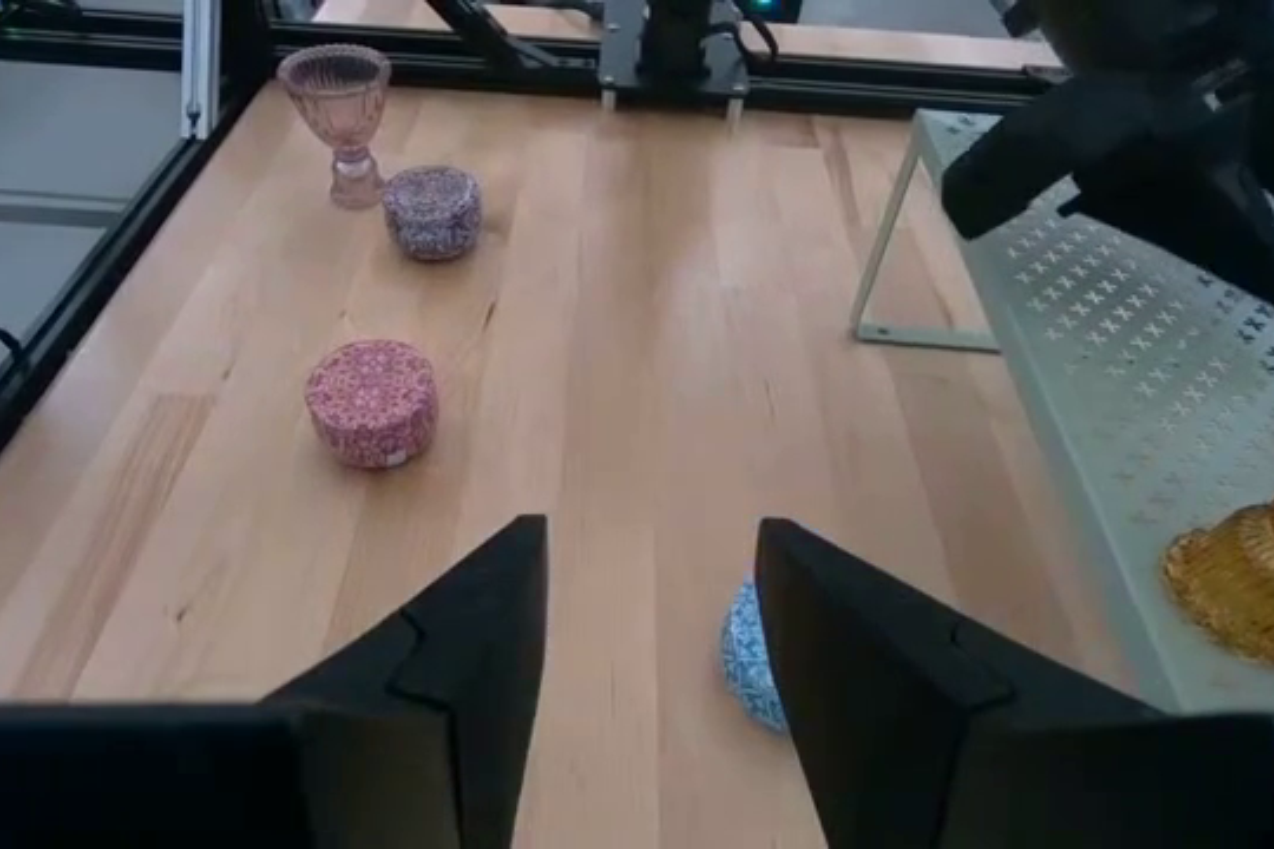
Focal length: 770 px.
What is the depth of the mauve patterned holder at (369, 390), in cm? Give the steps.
Physical span: about 6.7 cm
Edges: (354, 342), (395, 465)
Span in the image = sqrt((395 - 354)^2 + (465 - 342)^2) = 130 px
Distance from the camera = focal length * physical span / span in the image = 770 * 6.7 / 130 = 39.7 cm
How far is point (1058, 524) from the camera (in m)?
0.383
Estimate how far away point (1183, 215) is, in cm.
26.9
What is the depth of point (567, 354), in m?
0.447
